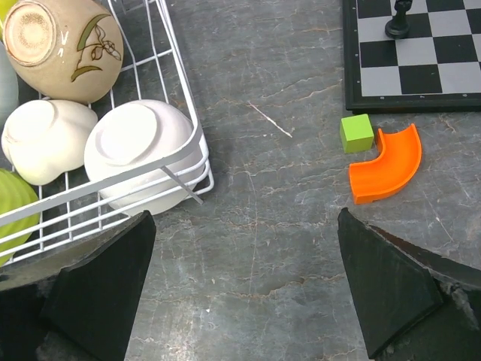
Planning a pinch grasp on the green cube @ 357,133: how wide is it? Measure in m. 0.028 meters
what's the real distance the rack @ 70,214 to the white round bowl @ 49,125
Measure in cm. 10.9 centimeters
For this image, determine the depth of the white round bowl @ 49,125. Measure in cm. 30.6 centimeters
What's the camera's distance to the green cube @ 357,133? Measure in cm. 28.9 centimeters
